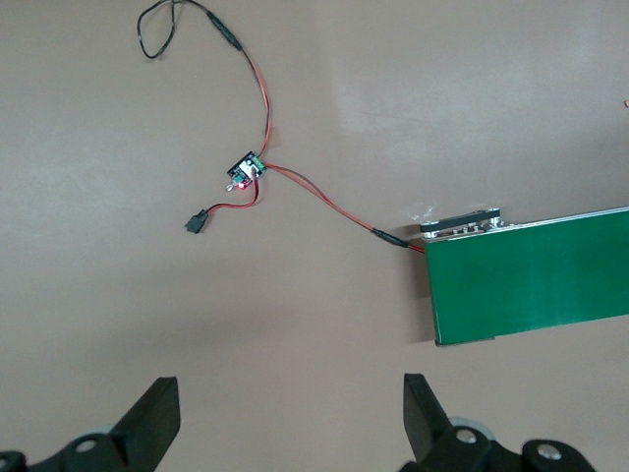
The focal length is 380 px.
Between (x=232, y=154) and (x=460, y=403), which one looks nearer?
(x=232, y=154)

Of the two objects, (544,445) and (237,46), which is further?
(237,46)

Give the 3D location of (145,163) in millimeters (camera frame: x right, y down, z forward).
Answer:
(-256, -114, 566)

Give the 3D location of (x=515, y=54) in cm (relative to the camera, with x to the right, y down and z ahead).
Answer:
(28.6, -26.8, 54.5)

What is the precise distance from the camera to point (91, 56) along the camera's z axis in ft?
1.78

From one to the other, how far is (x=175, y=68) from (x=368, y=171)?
0.32 meters

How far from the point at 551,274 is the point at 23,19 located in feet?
2.69

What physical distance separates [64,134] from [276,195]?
1.071 ft

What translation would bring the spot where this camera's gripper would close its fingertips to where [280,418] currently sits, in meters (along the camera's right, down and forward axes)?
(-0.051, 0.233, 0.464)

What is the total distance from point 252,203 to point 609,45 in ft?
1.85

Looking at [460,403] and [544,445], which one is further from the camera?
[460,403]

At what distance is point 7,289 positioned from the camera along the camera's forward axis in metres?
0.59

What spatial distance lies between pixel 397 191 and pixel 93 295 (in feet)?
1.64

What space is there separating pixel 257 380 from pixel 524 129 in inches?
22.27

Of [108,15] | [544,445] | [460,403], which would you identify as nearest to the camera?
[544,445]

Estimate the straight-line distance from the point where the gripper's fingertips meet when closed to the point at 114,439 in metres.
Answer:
0.07

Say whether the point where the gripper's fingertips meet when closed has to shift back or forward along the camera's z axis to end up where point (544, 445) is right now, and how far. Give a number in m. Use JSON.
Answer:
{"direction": "back", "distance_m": 0.068}

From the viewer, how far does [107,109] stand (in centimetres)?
55.4

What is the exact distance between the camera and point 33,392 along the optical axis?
2.033 feet

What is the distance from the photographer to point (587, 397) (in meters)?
0.62

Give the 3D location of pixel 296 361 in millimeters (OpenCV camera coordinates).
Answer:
(-34, 195, 614)

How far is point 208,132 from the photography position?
0.56 metres

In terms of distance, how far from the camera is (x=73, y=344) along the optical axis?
1.994 feet

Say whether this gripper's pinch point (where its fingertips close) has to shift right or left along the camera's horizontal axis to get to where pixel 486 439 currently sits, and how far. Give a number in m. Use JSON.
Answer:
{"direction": "right", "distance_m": 0.057}

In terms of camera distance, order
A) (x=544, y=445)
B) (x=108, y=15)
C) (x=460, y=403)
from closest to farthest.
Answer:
(x=544, y=445), (x=108, y=15), (x=460, y=403)

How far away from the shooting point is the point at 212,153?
0.56 metres

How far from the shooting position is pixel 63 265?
588 mm
